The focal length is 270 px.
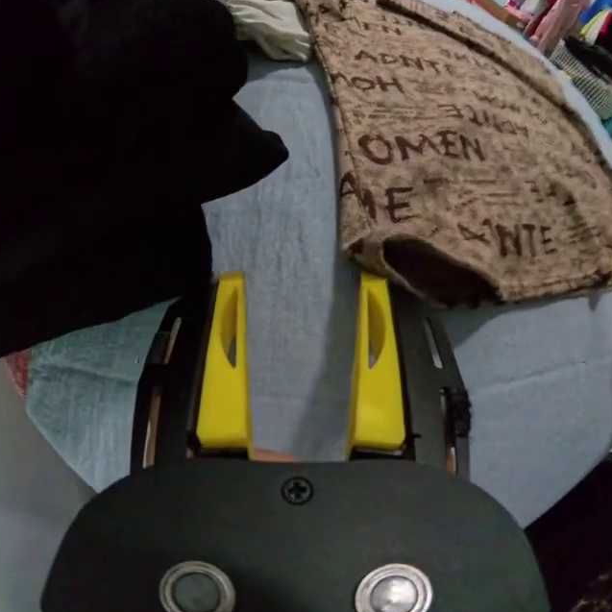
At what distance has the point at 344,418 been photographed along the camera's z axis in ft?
0.598

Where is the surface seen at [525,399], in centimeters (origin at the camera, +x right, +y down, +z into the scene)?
(20.0, 9.0, 19.6)

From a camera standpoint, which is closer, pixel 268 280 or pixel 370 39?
pixel 268 280

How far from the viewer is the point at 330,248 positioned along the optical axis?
20.2 cm

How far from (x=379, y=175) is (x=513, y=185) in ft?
0.562

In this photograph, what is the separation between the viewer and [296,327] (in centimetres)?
19.1

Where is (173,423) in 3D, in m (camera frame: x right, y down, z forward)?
(-0.035, 0.032, 0.065)

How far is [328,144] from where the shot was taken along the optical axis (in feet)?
0.727

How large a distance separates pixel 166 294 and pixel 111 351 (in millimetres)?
65

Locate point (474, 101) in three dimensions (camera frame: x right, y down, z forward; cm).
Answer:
(23.2, -26.8, 26.0)

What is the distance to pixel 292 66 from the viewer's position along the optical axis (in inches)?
9.66

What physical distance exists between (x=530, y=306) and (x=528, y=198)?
0.127 metres

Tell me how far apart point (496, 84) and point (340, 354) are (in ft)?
1.627

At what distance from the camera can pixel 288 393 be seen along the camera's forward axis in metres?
0.183

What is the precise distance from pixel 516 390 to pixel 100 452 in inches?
14.00

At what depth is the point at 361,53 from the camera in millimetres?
255

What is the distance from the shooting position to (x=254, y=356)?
184 millimetres

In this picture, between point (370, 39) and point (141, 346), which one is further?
point (370, 39)

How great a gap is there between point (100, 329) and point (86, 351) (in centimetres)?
2.3

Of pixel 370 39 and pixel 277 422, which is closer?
pixel 277 422

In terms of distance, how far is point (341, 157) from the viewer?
20.8cm
